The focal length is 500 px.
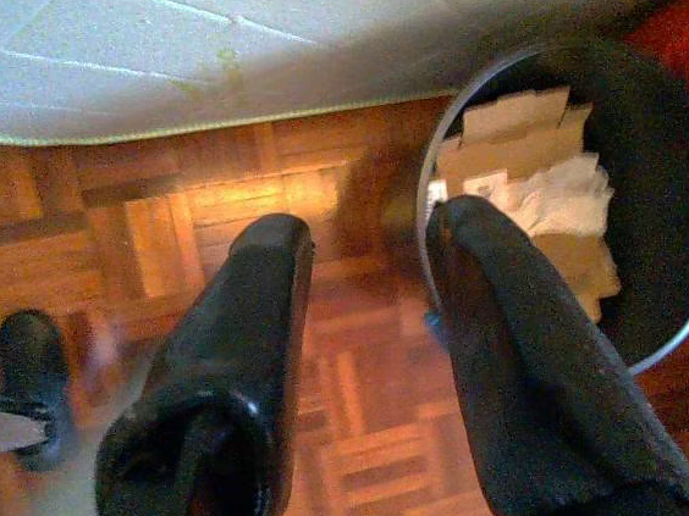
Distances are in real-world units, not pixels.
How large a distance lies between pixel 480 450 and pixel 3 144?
2.240 ft

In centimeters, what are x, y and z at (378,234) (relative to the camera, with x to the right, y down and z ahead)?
(4.6, -3.1, 67.2)

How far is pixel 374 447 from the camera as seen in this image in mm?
714

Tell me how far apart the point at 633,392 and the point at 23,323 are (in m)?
0.71

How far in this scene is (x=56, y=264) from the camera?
64.5cm

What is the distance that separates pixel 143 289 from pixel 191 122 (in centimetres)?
22.8

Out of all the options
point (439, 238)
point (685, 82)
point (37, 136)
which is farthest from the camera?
point (37, 136)

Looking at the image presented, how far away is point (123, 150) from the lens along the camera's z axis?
63.0 cm

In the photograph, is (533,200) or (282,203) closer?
(533,200)

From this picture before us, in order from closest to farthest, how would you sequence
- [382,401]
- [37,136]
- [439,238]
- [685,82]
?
[439,238]
[685,82]
[37,136]
[382,401]

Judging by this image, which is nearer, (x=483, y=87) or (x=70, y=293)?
(x=483, y=87)

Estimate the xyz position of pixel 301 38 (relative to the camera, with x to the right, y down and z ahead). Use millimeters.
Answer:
(-32, -161, 364)

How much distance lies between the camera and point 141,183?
639 millimetres

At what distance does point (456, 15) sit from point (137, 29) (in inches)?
8.96

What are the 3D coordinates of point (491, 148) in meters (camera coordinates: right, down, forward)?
(0.134, -0.100, 0.445)

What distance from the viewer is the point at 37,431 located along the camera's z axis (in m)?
0.59

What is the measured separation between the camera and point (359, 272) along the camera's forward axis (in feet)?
2.23

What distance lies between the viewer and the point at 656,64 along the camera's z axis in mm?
381

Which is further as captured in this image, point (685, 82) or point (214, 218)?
point (214, 218)

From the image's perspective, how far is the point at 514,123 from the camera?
43.6 cm

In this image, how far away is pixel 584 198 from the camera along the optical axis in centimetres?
48.5

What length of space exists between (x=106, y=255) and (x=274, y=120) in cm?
27.9

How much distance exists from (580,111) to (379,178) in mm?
275
